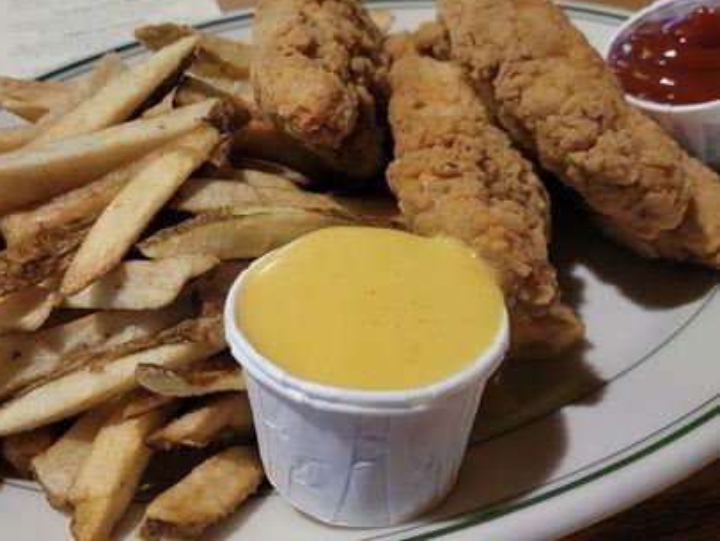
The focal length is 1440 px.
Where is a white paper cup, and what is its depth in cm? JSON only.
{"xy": [360, 435], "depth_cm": 31.8}
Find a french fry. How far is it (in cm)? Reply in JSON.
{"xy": [96, 380], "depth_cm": 34.6}
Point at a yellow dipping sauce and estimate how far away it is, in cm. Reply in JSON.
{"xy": [371, 309], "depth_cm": 32.4}
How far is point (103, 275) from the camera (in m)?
0.355
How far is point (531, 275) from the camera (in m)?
0.361
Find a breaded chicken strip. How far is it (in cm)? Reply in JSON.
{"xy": [474, 194], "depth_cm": 36.8}
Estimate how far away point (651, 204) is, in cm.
37.5
